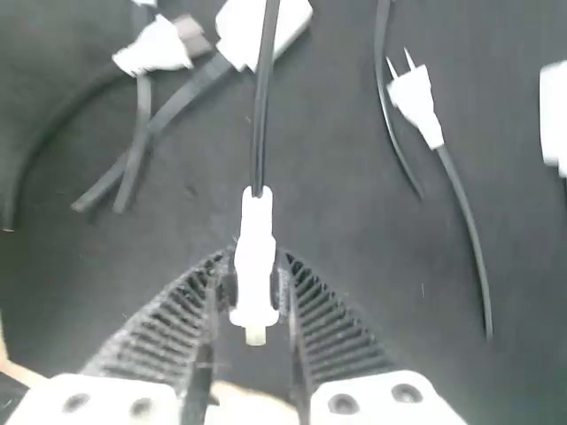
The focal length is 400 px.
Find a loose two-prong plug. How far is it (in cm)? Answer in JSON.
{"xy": [415, 96], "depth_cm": 25.3}
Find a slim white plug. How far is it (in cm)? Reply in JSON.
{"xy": [255, 232], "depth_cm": 12.2}
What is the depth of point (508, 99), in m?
0.265
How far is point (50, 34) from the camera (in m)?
0.252
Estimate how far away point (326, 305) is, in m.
0.102
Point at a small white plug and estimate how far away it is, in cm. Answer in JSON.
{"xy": [155, 49], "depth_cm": 24.3}
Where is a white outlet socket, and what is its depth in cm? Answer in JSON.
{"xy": [243, 33], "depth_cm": 24.1}
